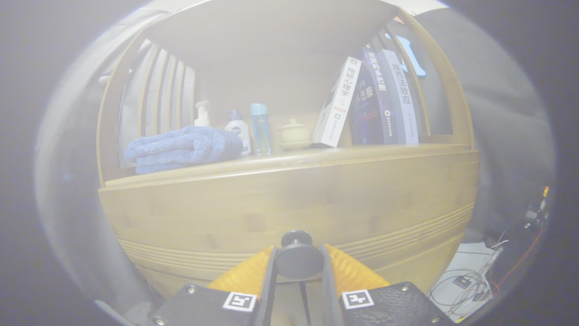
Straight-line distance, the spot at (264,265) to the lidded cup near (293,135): 32.5 centimeters.
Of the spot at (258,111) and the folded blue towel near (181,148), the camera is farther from the spot at (258,111).
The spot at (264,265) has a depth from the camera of 10.5 centimeters.
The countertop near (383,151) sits 15.0 centimeters from the camera.
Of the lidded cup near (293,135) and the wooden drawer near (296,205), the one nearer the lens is the wooden drawer.
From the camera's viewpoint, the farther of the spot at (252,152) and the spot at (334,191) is the spot at (252,152).
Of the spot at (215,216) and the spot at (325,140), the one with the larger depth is the spot at (325,140).
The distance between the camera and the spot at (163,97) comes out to 31.3 centimeters.
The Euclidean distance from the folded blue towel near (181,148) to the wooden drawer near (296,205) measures 17.4 centimeters.
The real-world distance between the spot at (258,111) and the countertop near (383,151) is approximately 32.8 centimeters.
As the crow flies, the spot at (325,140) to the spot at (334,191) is 20.2 centimeters.
